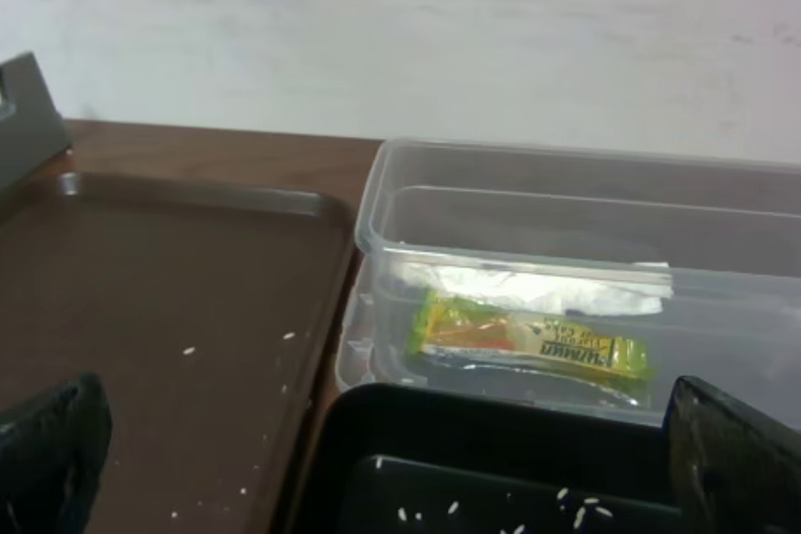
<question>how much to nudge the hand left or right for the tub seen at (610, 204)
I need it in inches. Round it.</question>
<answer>Roughly 6 in right for the tub seen at (610, 204).</answer>
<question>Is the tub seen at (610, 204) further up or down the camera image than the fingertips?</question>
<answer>In the camera image, the tub seen at (610, 204) appears further up.</answer>
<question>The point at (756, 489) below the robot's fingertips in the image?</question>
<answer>Yes.</answer>
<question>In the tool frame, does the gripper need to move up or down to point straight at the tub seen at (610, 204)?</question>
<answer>To aim directly at the tub seen at (610, 204), the end effector must shift, in its own frame, down.</answer>
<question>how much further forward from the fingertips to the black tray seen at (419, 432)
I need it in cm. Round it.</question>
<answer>13 cm or so.</answer>
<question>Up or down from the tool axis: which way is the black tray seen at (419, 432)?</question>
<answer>For pointing at the black tray seen at (419, 432), the required vertical shift in the gripper's frame is down.</answer>
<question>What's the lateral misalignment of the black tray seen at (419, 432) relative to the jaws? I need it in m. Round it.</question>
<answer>Around 0.02 m right.</answer>
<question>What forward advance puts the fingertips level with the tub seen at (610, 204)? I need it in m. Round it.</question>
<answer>Estimated 0.27 m.</answer>
